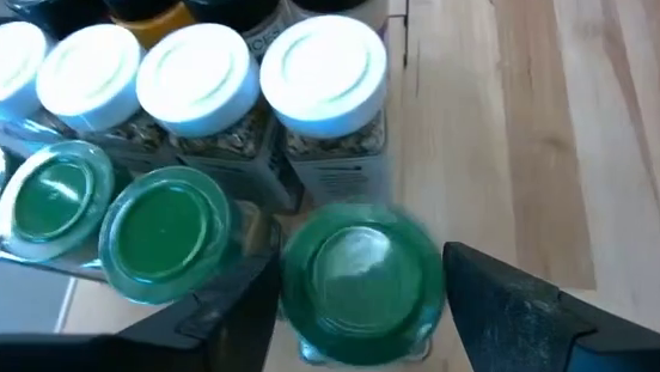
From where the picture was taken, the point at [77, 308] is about 22.9cm away.
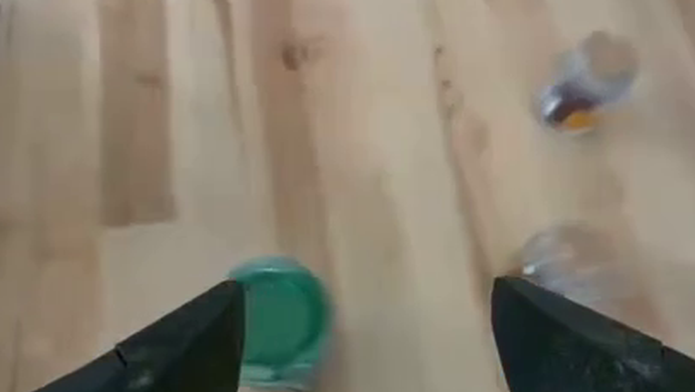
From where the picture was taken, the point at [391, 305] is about 30.7cm away.
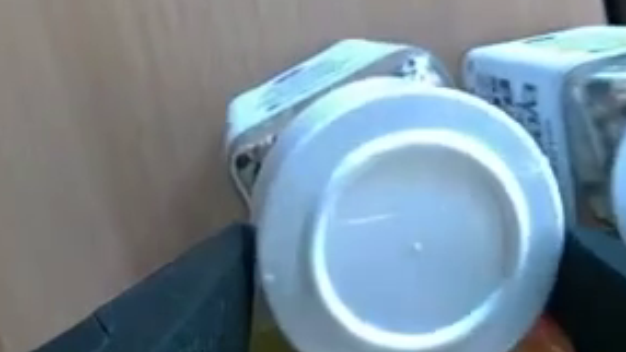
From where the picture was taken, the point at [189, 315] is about 7.6cm away.
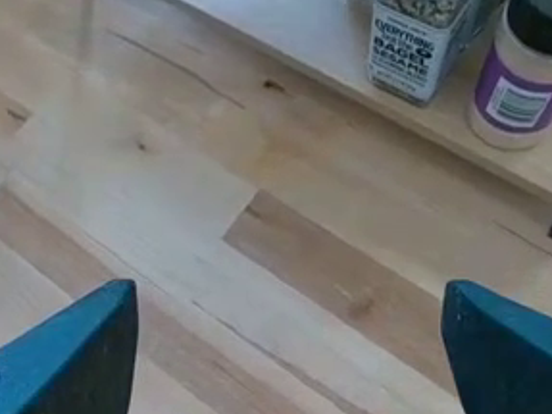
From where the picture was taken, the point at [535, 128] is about 34.4cm away.
